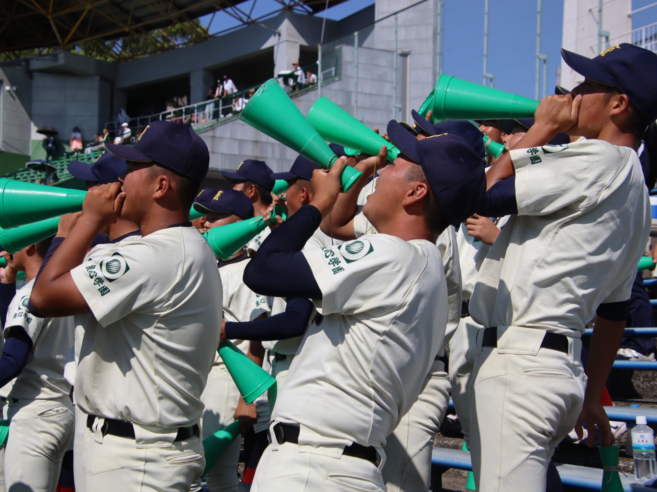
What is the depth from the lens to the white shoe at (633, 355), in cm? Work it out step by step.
Edges: (617, 353), (654, 355)
Real size parallel to the image plane ~ 32.6 cm
Apparent size = sqrt((654 - 617)**2 + (355 - 353)**2) = 37 px
Focal length ~ 690 px
Depth = focal length * real size / apparent size = 690 * 32.6 / 37 = 607.9 cm
